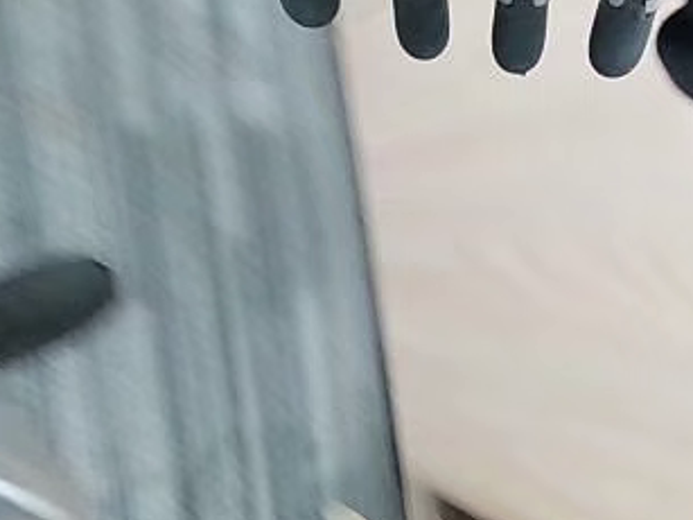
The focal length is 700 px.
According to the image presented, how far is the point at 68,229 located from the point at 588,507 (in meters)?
0.454

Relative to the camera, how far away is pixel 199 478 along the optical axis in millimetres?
663

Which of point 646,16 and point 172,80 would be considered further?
point 172,80

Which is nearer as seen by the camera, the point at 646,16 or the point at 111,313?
the point at 646,16

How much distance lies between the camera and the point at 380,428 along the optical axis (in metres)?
0.739

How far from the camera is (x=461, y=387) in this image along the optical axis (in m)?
0.589

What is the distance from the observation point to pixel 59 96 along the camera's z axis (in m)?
0.612

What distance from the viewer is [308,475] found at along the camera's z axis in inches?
27.87

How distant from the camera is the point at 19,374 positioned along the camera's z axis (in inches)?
23.57

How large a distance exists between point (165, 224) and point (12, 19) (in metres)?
0.194

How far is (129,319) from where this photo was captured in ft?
2.084

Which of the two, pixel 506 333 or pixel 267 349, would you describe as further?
pixel 267 349

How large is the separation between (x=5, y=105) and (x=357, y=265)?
1.061 ft

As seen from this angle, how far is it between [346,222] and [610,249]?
36.1 centimetres

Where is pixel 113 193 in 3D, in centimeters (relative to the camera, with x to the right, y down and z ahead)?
(-18.9, -5.6, 62.9)

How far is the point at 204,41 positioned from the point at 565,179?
0.386 meters

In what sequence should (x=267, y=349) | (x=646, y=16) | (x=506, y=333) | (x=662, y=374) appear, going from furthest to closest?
1. (x=267, y=349)
2. (x=506, y=333)
3. (x=662, y=374)
4. (x=646, y=16)

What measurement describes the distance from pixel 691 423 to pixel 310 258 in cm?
41.4

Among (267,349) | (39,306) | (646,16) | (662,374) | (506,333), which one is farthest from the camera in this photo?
(267,349)

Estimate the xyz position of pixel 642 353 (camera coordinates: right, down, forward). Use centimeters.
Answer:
(17.1, 5.5, 39.1)

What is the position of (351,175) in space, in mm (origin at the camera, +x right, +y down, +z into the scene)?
(6, -84, 707)

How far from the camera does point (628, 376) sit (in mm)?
405

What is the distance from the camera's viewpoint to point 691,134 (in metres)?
0.318
